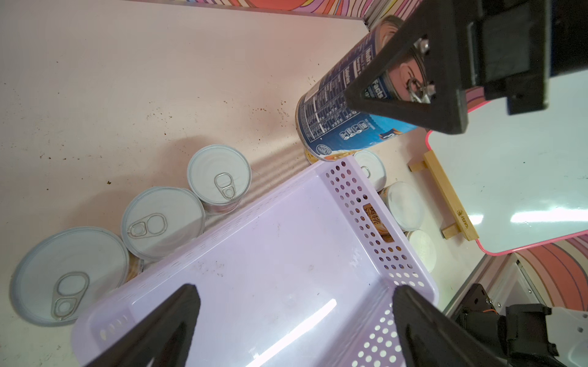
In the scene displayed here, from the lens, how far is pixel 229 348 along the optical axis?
0.817 feet

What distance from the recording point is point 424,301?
0.081 m

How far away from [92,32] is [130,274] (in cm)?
34.3

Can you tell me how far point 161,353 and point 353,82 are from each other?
0.583ft

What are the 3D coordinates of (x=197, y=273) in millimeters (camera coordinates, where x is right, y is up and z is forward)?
(-123, -111, 261)

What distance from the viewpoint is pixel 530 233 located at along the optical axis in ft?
1.299

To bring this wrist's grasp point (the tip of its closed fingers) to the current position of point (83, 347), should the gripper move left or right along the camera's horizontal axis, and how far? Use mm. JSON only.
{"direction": "left", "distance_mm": 157}

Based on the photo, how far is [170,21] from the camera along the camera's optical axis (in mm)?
367

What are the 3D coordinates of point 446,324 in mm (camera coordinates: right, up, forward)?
(52, -46, 70)

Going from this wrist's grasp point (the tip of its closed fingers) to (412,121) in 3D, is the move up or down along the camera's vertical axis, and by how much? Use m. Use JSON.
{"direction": "up", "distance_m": 0.086}

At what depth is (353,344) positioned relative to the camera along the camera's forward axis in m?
0.302

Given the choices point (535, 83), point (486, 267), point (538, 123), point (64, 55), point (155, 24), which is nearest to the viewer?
point (535, 83)

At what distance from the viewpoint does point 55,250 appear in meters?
0.177

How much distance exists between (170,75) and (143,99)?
6.0cm

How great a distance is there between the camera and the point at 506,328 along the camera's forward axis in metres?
0.342

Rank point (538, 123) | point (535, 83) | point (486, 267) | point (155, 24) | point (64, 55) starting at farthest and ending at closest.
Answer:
1. point (486, 267)
2. point (538, 123)
3. point (155, 24)
4. point (64, 55)
5. point (535, 83)

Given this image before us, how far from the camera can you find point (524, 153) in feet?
1.294

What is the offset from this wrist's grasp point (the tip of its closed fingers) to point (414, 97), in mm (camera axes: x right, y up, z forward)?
(81, 103, 44)

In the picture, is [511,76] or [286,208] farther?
[286,208]

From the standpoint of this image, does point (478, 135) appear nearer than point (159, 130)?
No

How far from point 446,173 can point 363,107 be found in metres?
0.403

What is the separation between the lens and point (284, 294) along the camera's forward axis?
0.962ft

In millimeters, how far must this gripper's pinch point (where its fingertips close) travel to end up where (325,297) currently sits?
255

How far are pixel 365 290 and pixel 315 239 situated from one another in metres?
0.118

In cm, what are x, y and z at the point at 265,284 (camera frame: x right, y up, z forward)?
(-4.1, -13.7, 28.8)

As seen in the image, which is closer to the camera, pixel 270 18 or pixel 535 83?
pixel 535 83

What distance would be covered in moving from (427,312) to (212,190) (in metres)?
0.226
